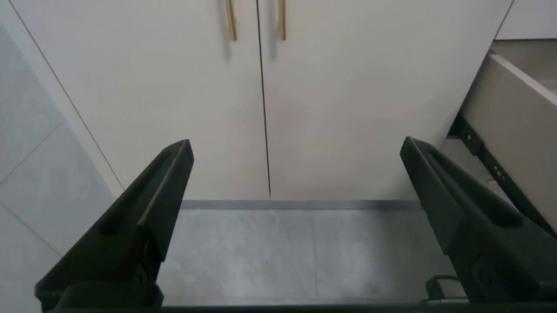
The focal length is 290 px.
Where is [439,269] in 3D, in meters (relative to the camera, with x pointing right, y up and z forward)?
(0.434, -0.290, 0.750)

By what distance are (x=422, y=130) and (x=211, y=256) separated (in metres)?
0.635

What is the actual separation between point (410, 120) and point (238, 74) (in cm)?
37.6

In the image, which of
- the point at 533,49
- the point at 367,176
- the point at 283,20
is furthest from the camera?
the point at 367,176

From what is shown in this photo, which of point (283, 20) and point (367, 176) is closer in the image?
point (283, 20)

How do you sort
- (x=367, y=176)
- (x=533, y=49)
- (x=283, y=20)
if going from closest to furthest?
1. (x=283, y=20)
2. (x=533, y=49)
3. (x=367, y=176)

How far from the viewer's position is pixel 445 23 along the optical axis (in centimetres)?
46.7

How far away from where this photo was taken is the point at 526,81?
1.454ft

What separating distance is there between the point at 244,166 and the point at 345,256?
0.378m

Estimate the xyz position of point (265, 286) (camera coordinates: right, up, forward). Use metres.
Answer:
(-0.037, -0.325, 0.730)

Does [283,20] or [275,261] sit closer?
[283,20]

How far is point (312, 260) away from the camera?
77.7 cm

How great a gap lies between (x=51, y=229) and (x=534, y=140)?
90.3 cm

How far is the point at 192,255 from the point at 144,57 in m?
0.538

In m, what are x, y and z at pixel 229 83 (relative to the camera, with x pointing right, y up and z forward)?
(-0.097, 0.152, 0.549)

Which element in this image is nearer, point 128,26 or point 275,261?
point 128,26

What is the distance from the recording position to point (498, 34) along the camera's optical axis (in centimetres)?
47.7

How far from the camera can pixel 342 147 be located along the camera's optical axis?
0.658 m

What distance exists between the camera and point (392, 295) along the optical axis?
0.705 m

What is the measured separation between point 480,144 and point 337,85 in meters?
0.302

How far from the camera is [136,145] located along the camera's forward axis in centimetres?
66.1

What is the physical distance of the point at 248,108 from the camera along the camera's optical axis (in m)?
0.588

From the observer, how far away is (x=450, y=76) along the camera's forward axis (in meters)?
0.532
